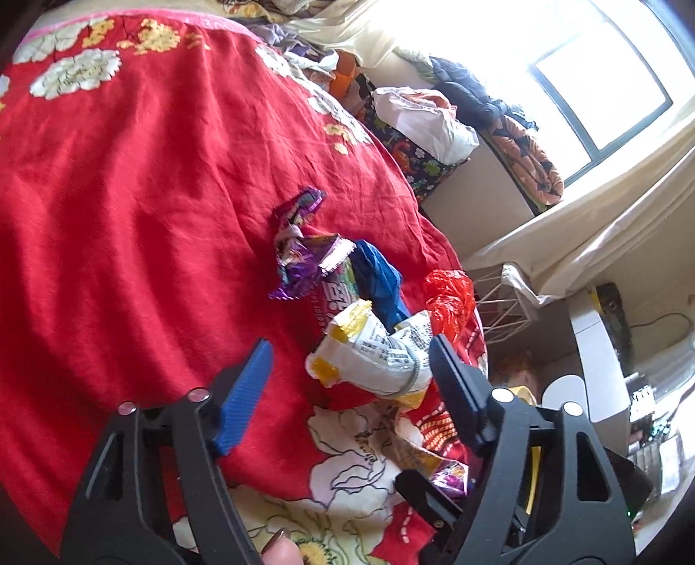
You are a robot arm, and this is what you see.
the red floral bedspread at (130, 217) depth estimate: 0.09 m.
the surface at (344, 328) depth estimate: 0.11 m.
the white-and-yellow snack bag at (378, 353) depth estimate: 0.11 m.
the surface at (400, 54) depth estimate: 1.16 m.
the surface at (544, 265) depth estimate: 1.09 m.
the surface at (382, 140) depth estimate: 1.02 m.
